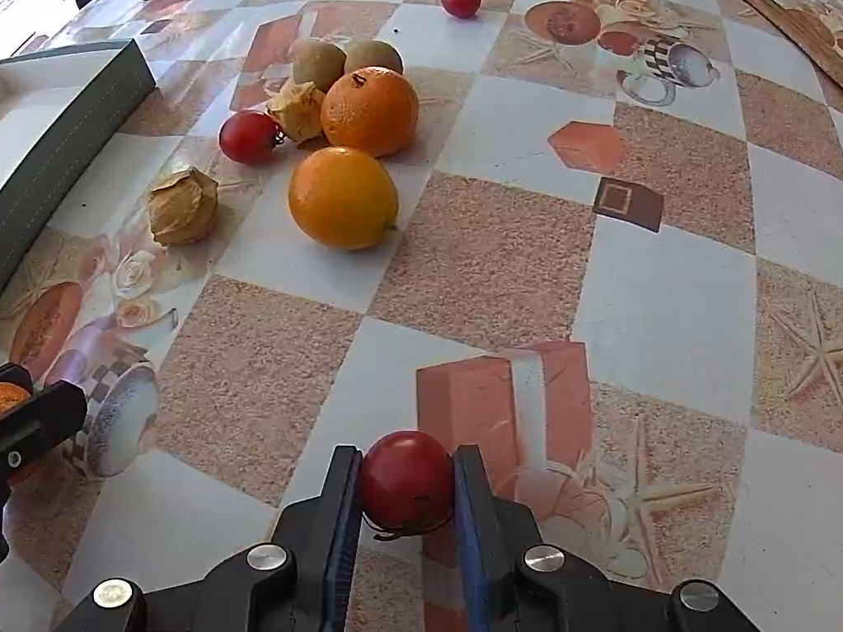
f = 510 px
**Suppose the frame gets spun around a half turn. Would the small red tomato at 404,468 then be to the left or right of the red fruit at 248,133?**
left

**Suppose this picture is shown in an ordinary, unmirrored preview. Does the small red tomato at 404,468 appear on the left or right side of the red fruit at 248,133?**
right

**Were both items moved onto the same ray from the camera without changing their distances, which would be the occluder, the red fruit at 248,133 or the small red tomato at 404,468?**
the small red tomato

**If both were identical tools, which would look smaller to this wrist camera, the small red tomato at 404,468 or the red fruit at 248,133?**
the red fruit

